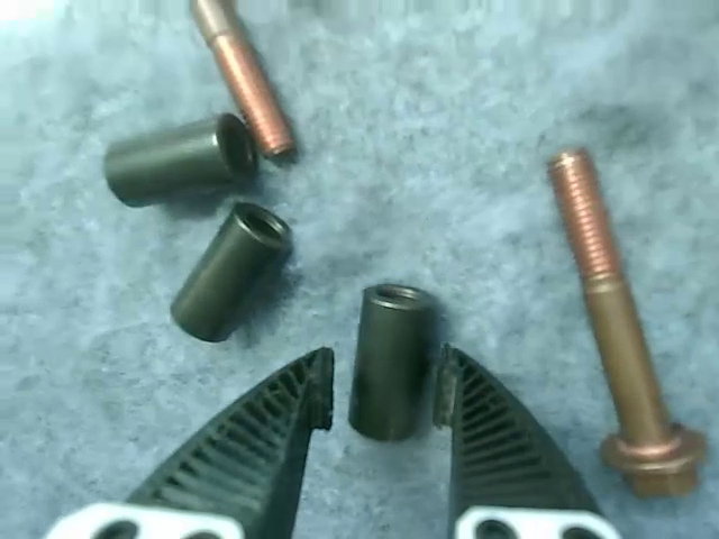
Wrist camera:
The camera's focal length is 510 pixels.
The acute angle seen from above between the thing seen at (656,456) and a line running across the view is 76°.
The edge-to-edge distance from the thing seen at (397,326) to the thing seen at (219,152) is 3.9 cm.
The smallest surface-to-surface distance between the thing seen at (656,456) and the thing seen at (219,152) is 7.0 cm.
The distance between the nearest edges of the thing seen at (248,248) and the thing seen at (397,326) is 2.1 cm.
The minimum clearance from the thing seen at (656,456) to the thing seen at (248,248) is 6.1 cm.
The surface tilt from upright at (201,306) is 87°.
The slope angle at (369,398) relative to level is 3°.
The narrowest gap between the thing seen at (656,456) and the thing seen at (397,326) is 3.1 cm.
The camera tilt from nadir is 22°.
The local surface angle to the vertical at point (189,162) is 80°.
